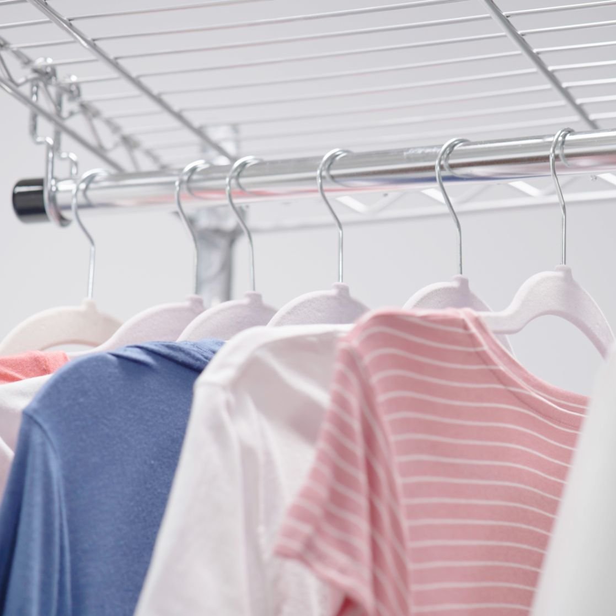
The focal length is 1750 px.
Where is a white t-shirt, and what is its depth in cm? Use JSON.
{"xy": [244, 480], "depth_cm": 152.3}
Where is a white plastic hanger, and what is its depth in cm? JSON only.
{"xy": [556, 287], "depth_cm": 182.2}
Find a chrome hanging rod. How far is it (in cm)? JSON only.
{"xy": [521, 154], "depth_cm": 187.4}
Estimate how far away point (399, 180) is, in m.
1.938
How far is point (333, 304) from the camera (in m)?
1.853
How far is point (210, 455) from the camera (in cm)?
148.4
